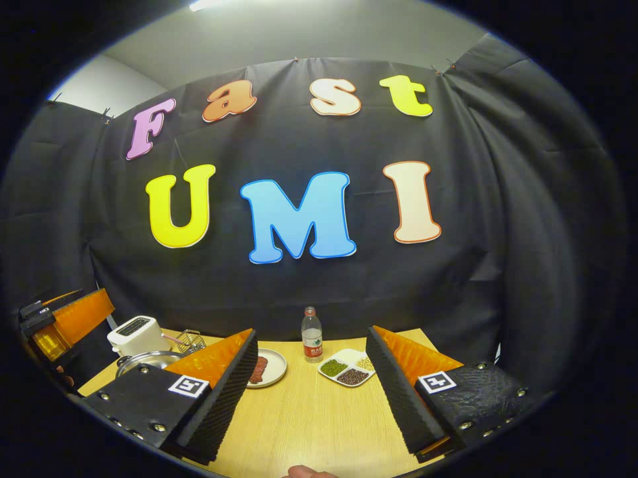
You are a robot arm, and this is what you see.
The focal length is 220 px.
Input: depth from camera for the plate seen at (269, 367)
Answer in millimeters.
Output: about 542 mm
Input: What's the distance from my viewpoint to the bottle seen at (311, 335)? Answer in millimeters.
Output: about 563 mm
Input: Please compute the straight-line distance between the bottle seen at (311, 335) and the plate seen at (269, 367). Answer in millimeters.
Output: about 192 mm
